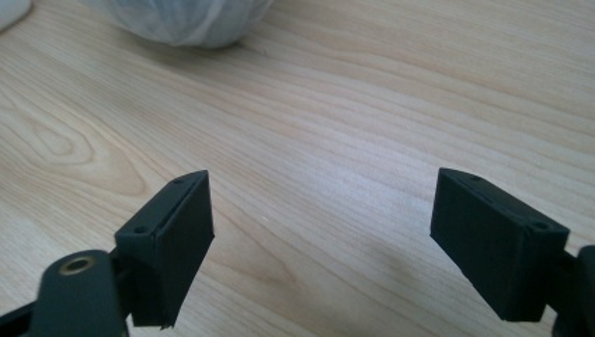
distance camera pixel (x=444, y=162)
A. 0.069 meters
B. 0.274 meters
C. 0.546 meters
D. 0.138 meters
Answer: D
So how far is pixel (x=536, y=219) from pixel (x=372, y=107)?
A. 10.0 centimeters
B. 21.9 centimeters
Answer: A
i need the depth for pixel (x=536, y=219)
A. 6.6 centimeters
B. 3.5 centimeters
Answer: A
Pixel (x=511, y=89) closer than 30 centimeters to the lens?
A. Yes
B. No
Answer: A
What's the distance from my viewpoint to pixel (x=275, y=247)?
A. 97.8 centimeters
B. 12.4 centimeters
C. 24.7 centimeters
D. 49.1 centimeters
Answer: B
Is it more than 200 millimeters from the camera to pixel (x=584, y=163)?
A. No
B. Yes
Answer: A
